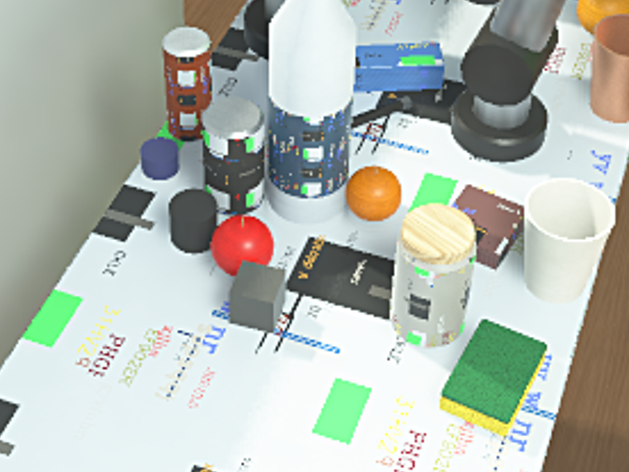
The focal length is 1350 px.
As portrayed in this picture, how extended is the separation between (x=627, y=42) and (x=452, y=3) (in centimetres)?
26.1

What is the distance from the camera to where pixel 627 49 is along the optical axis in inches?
63.07

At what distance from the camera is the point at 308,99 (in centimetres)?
134.3

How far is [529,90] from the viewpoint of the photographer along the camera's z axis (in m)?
1.46

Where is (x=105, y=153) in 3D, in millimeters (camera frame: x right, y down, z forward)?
(-296, -117, 1897)

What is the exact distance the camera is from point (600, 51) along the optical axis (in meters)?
1.54

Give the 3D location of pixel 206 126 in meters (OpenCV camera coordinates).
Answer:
(-0.113, -0.115, 1.400)

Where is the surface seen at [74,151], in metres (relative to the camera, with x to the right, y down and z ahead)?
(-0.322, -0.113, 1.788)

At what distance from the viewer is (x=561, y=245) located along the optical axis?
4.354ft

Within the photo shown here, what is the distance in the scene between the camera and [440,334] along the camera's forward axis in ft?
4.39

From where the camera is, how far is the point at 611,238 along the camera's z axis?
279.7 centimetres

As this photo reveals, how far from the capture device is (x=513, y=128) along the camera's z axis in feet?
5.05

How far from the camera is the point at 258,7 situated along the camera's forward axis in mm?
1686
